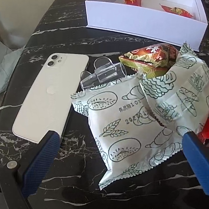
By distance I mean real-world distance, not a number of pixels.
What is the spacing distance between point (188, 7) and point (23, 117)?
46.5 centimetres

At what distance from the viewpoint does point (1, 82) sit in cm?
53.7

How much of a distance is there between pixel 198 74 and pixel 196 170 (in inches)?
3.84

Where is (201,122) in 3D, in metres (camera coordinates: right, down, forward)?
(0.089, 0.020, 0.124)

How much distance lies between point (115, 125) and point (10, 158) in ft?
0.464

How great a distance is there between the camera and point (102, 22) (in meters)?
0.264

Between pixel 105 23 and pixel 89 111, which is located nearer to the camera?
pixel 89 111

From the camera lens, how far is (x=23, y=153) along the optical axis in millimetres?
163

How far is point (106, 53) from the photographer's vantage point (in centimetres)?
23.8

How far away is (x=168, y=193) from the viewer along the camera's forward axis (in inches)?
5.06

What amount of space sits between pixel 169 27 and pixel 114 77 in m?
0.135

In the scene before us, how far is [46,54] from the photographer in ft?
0.827

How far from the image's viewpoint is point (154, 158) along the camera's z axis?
125mm

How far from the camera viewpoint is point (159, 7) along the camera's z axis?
32.0 centimetres

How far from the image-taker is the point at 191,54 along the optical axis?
149mm

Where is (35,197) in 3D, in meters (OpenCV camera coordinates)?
(-0.078, 0.104, 0.135)

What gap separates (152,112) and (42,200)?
14.6cm

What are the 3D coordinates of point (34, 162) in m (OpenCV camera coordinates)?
(-0.041, 0.034, 0.079)

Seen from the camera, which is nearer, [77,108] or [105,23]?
[77,108]

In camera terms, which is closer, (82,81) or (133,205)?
(133,205)

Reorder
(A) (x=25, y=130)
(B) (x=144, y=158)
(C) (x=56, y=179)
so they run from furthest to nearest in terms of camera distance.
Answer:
(A) (x=25, y=130) → (C) (x=56, y=179) → (B) (x=144, y=158)

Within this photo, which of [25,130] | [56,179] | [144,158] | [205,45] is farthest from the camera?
[205,45]

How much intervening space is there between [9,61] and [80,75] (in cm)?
55.8
